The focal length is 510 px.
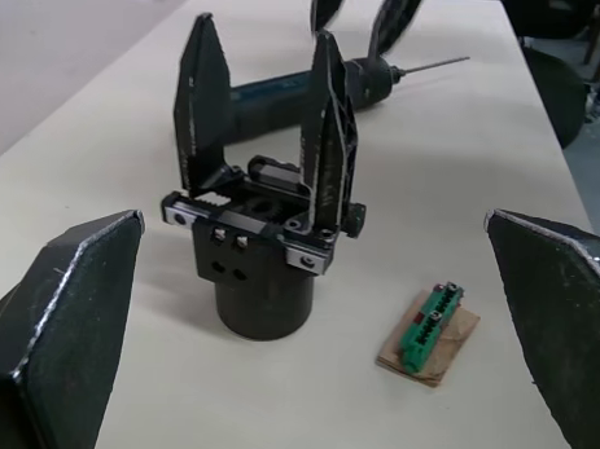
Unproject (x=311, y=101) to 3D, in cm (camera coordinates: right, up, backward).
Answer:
(0.4, 4.2, -17.0)

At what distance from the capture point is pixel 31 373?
0.195 ft

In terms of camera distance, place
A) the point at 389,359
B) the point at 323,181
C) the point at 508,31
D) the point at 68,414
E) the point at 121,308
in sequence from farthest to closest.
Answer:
the point at 508,31 → the point at 389,359 → the point at 323,181 → the point at 121,308 → the point at 68,414

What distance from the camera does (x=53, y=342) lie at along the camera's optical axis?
6.4 centimetres

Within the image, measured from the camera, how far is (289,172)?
23.2cm

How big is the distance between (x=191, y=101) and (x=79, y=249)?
12.3 cm

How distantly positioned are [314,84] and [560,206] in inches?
8.91

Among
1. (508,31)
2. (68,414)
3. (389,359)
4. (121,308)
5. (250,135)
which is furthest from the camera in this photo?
(508,31)

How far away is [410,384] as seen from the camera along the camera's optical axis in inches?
8.83

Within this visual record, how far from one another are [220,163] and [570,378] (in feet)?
0.57

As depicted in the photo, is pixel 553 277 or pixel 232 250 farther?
pixel 232 250

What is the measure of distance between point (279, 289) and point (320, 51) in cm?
9.8

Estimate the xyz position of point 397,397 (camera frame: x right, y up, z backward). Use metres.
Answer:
(0.040, -0.073, -0.220)

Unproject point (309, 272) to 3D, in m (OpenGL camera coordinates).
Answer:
(0.004, -0.020, -0.221)

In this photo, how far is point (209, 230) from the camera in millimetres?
201

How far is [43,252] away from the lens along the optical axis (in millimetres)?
74

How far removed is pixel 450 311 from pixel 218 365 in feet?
0.35

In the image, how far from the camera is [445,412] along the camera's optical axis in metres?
0.21

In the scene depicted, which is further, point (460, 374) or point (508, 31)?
point (508, 31)

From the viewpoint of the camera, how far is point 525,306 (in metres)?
0.09

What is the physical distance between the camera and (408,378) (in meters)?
0.23

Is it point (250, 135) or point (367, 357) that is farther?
point (250, 135)
